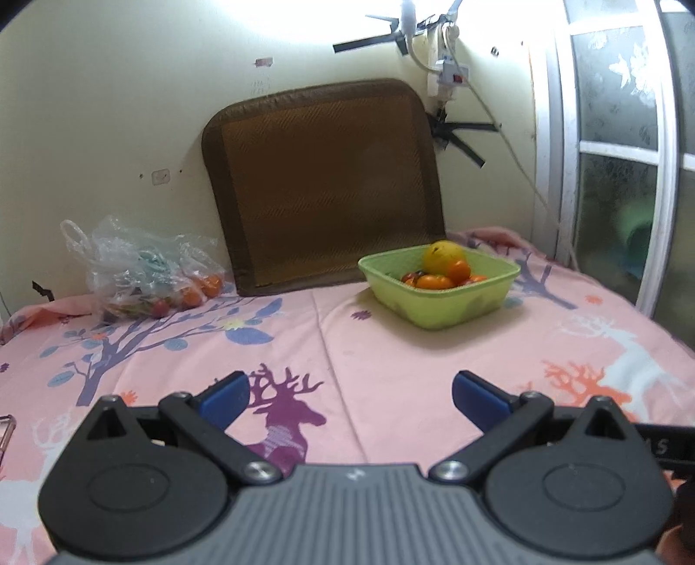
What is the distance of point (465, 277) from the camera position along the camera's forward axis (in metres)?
0.418

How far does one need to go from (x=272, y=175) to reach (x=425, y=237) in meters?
0.293

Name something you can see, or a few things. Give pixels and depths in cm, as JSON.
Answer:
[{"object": "wall", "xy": [129, 87], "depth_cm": 36.6}, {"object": "green basket", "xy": [439, 300], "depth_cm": 32.3}, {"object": "bed sheet", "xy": [390, 349], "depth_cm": 32.9}]

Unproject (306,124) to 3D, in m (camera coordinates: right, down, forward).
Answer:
(-0.079, -0.281, 0.463)

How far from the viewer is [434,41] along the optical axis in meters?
0.417

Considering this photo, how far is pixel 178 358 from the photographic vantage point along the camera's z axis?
1.067 feet

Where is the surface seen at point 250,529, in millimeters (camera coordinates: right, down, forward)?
(-18, 39, 43)

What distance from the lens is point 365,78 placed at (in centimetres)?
46.2

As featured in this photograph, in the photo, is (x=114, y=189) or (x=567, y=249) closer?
(x=114, y=189)

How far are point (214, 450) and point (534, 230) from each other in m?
0.764

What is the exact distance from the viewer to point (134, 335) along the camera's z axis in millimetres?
376

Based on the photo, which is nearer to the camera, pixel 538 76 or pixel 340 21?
pixel 340 21

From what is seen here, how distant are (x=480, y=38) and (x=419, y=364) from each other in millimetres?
644

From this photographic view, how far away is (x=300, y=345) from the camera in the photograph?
1.123ft

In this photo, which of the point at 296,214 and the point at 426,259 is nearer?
the point at 426,259

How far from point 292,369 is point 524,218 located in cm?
61.0

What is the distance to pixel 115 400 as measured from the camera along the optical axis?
7.6 centimetres

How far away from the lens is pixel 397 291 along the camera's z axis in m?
0.358
